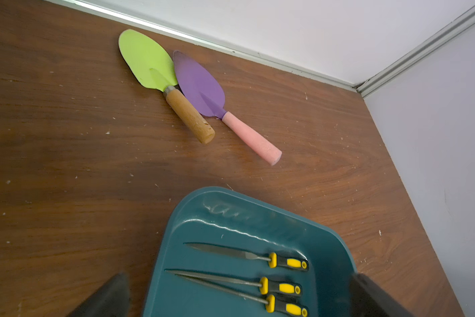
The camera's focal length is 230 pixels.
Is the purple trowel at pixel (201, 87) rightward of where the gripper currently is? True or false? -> false
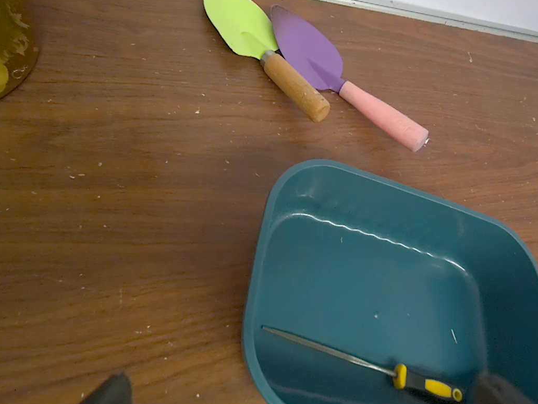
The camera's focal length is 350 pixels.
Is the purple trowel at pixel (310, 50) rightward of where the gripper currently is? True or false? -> true
